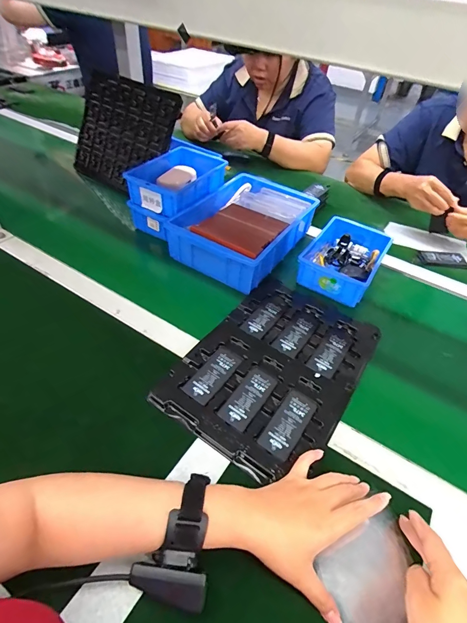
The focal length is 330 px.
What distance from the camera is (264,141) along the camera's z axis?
998 millimetres

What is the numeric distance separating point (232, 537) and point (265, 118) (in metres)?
1.203

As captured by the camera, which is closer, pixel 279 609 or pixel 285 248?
pixel 279 609

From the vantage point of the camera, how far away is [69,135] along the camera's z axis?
109.7cm

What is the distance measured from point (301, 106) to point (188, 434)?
109.2 cm

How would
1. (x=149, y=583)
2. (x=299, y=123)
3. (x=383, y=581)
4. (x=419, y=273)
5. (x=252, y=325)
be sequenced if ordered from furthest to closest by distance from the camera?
(x=299, y=123)
(x=419, y=273)
(x=252, y=325)
(x=383, y=581)
(x=149, y=583)

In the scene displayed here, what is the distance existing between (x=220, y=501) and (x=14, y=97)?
1.645 m

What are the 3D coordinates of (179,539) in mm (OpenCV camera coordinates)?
(-48, 201, 294)

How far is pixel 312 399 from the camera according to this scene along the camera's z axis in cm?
47.1

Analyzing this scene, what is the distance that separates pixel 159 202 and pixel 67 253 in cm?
81.5

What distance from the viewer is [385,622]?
0.313 m

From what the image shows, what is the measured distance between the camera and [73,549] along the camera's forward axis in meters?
0.296

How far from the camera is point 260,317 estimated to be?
22.83 inches

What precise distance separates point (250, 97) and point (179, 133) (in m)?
0.298

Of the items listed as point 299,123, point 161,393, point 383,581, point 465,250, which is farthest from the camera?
point 299,123

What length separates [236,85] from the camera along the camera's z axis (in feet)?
3.833

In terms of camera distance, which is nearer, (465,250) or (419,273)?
(419,273)

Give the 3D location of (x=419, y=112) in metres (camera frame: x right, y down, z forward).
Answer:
(0.502, -0.538, 0.901)

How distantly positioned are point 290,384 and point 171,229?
13.89 inches

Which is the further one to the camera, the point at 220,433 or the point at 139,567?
the point at 220,433

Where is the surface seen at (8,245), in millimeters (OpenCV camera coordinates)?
(-444, -131, 659)

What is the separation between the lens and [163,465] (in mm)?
401

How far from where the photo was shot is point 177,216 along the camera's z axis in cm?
65.1
